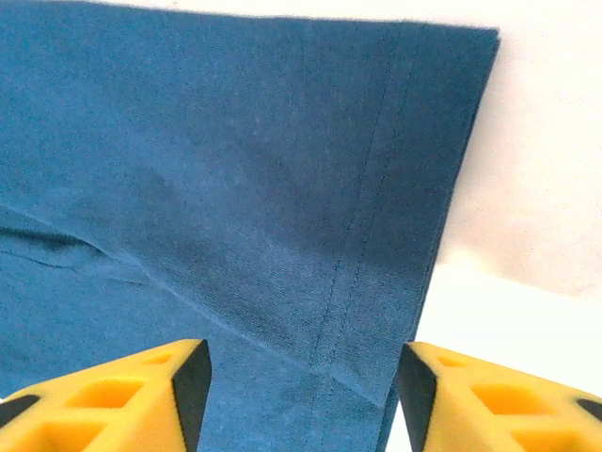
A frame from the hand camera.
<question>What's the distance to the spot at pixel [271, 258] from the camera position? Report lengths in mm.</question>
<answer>135 mm</answer>
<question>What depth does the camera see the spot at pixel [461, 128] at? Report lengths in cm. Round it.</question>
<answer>11 cm</answer>
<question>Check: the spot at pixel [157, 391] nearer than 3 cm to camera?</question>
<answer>no</answer>
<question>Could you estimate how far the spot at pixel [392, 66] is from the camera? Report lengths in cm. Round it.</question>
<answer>11 cm</answer>
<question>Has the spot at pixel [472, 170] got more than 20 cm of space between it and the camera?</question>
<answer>no</answer>
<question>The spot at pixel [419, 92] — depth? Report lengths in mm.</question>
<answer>108 mm</answer>
